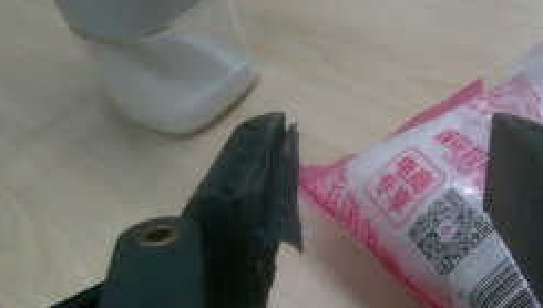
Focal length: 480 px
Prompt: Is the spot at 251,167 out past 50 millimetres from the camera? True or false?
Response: true

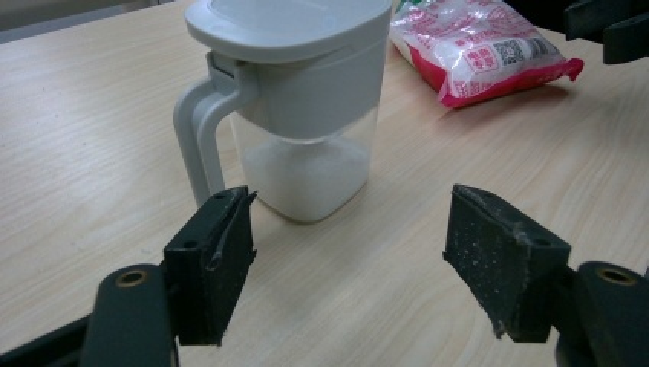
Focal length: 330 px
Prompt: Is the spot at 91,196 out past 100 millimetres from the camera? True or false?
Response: true

